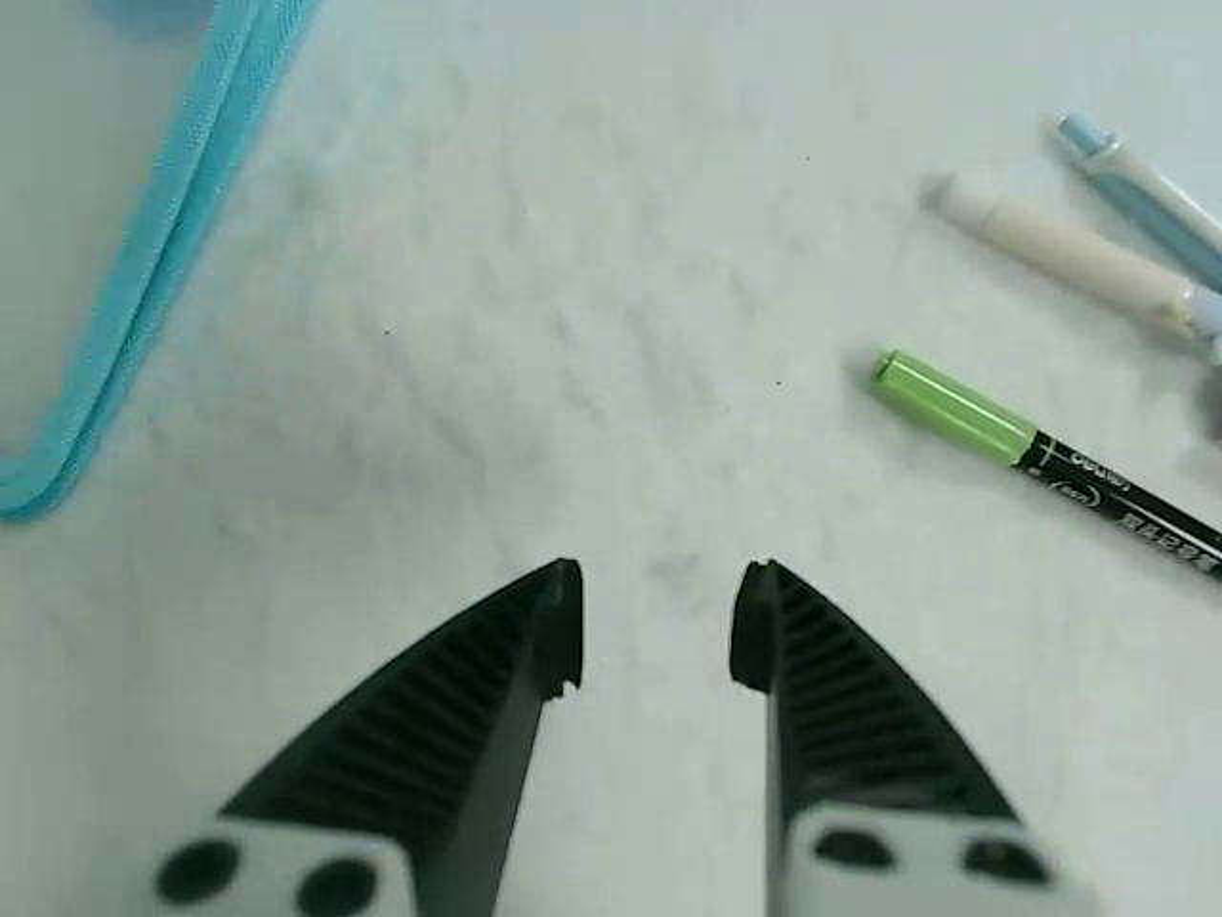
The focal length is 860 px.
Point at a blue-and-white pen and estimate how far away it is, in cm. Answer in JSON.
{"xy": [1146, 182], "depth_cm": 22.7}
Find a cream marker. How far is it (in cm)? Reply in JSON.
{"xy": [1060, 251], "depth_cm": 22.5}
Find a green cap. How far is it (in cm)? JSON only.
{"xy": [959, 409], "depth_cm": 21.1}
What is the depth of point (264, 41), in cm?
24.0
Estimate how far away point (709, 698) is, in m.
0.218
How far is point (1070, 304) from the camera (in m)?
0.225
